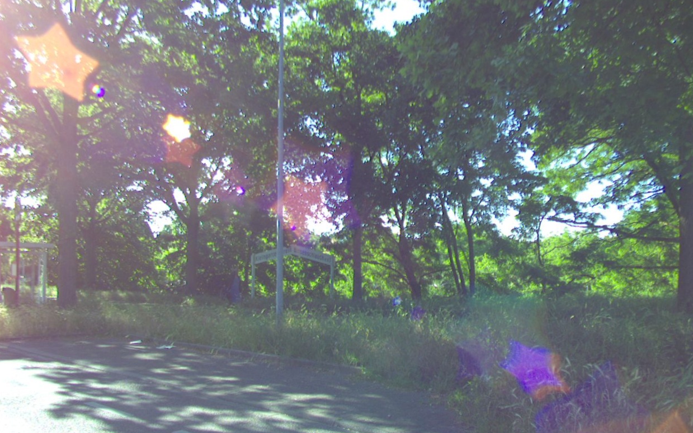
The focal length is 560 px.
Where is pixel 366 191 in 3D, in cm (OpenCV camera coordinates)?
(53, -62, 1477)

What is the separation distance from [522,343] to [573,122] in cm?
394

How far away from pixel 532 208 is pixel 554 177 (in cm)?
481

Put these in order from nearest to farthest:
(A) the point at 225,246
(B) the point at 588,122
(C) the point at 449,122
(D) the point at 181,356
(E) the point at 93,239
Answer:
(C) the point at 449,122 → (B) the point at 588,122 → (D) the point at 181,356 → (A) the point at 225,246 → (E) the point at 93,239

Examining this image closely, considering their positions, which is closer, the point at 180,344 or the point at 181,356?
the point at 181,356

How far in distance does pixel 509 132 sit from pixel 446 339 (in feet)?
17.9

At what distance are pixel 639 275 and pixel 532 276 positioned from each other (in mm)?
7424

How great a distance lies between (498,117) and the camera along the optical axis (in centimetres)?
474

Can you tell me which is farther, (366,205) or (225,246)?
(225,246)

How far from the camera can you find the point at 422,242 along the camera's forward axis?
2036 cm

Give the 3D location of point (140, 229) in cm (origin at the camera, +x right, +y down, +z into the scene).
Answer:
(-1254, 77, 3396)

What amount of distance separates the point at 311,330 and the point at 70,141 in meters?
9.24

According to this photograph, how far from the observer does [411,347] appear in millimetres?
7738

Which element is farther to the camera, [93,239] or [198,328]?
[93,239]

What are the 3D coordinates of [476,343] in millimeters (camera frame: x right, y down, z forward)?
(1738, 1648, 7379)

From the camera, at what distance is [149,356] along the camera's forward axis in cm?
1002

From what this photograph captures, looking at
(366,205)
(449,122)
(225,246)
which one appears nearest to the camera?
(449,122)

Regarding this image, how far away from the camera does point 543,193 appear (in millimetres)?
26259

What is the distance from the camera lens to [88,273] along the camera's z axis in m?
31.9

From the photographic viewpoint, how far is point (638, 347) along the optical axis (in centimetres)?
577

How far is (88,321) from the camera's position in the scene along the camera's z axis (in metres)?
13.3

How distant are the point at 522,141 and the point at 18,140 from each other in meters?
22.8

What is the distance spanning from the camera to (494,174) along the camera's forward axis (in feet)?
83.9
